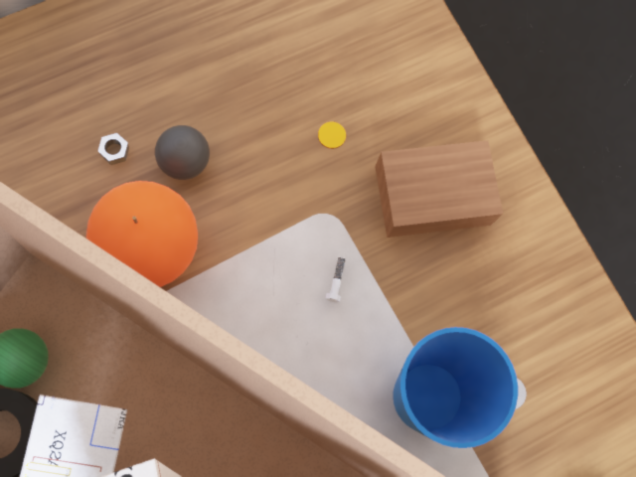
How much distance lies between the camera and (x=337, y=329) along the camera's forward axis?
60.4 centimetres

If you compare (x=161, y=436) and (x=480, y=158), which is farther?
(x=480, y=158)

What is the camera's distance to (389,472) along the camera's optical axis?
424 mm

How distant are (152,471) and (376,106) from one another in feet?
1.20

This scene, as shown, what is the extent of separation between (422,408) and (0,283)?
30.9 centimetres

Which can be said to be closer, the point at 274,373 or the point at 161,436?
the point at 274,373

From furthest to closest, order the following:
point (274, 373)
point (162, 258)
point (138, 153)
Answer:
point (138, 153)
point (162, 258)
point (274, 373)

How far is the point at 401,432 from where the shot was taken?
1.932ft

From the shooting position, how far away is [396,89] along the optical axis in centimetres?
65.6

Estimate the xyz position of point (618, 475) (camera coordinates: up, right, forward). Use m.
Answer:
(-0.169, 0.215, 0.594)

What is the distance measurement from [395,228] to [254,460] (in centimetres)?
19.0

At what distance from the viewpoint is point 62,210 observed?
2.004 feet

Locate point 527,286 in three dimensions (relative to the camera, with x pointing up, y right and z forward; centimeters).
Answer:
(-3.6, 15.7, 62.4)

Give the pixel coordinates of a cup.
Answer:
[456,388]

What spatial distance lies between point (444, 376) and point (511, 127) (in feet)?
0.67

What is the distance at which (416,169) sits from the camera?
1.993 feet

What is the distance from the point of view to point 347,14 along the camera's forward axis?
26.37 inches

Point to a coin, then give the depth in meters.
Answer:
[332,135], 0.640 meters

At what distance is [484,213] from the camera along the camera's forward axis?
1.979ft
